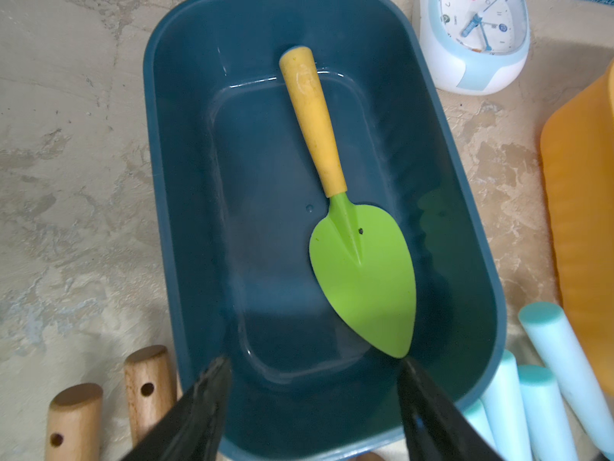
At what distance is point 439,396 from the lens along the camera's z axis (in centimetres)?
7.3

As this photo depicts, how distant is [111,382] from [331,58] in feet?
0.873

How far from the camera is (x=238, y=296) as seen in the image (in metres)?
0.185

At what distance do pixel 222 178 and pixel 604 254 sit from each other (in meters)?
0.279

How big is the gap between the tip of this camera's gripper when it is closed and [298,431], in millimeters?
63

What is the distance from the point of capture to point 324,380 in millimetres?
176

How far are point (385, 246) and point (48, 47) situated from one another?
1.018ft

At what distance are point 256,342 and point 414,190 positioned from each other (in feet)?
0.483

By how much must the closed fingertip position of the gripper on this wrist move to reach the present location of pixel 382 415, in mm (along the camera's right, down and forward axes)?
(33, 39, 34)

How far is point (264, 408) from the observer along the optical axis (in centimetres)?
15.3

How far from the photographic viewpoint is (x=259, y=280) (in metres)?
0.189

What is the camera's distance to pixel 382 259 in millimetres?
189

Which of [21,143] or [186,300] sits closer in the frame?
[186,300]

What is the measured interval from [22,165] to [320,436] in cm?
26.6

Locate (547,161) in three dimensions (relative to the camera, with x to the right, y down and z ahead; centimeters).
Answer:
(20.4, -5.5, 20.6)

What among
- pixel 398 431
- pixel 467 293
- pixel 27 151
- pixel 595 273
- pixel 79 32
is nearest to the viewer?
pixel 398 431

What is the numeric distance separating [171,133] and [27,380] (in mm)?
173

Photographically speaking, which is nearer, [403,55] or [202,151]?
[403,55]

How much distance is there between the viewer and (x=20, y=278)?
0.185 m

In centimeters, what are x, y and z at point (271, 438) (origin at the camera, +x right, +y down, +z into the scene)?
(-1.7, 9.5, 13.0)

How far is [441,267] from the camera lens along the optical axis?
164 millimetres

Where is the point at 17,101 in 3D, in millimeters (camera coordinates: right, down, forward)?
(-223, -94, 208)

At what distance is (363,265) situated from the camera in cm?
18.8

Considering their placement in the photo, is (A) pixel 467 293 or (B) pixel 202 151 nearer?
(A) pixel 467 293

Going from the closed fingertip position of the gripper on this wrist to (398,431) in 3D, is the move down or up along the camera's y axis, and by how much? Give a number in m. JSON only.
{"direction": "down", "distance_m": 0.038}

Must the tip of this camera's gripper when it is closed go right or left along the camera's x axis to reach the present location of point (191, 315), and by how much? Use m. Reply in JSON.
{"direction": "left", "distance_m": 0.063}

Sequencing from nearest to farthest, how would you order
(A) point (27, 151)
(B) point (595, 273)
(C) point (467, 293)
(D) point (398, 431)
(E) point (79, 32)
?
(D) point (398, 431) → (C) point (467, 293) → (B) point (595, 273) → (A) point (27, 151) → (E) point (79, 32)
